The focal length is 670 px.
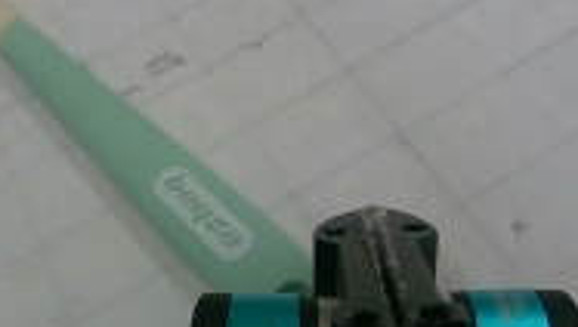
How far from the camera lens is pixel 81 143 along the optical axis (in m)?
0.144

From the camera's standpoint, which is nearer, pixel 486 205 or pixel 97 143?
pixel 486 205

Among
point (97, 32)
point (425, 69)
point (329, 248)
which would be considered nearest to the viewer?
point (329, 248)

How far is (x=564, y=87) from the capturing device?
0.128m

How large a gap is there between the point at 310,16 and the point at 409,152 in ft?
0.139

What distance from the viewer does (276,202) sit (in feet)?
0.415

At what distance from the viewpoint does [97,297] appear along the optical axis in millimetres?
123

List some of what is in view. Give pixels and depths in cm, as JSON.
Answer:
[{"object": "handle", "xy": [125, 152], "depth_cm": 14.0}]

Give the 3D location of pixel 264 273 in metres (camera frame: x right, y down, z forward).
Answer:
(-0.004, 0.018, 0.108)

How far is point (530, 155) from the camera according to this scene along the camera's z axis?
122mm

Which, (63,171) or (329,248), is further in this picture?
(63,171)

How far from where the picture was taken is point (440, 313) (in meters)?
0.071

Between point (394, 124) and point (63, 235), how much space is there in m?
0.068

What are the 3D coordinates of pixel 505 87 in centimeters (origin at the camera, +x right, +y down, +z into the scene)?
(4.1, -1.4, 13.1)

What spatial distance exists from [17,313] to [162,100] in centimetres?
5.3

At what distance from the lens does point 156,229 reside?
0.421 ft

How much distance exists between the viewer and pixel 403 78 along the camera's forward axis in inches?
5.38
